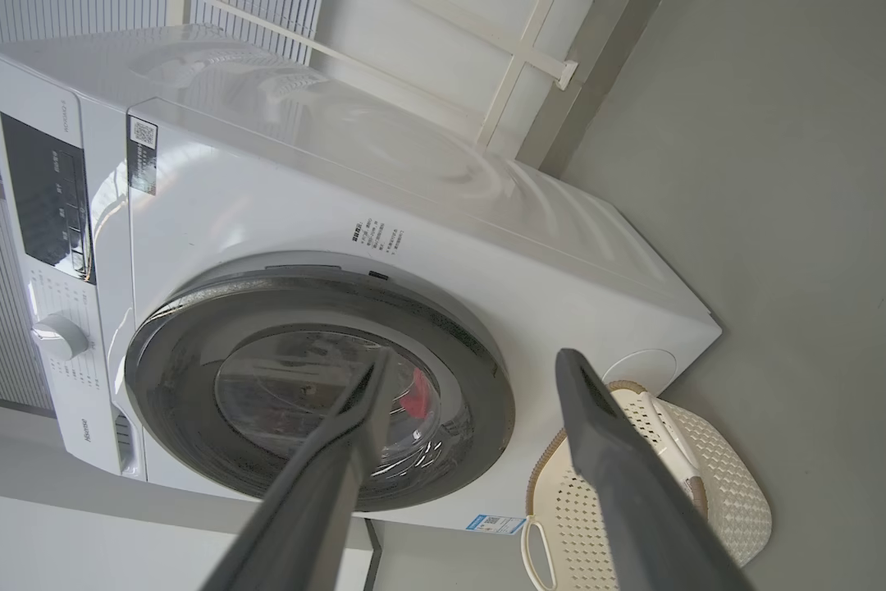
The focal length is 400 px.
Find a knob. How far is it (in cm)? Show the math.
Location: (57, 336)
Edges: (42, 319), (77, 355)
Span in the image = √((77 - 42)² + (355 - 319)²) = 50 px
Real span ≈ 5.4 cm
Depth = focal length · real span / span in the image = 400 · 5.4 / 50 = 43.2 cm
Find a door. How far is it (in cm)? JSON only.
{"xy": [484, 394], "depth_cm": 47.4}
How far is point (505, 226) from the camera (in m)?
0.462
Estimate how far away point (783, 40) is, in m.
0.551
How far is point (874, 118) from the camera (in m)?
0.412
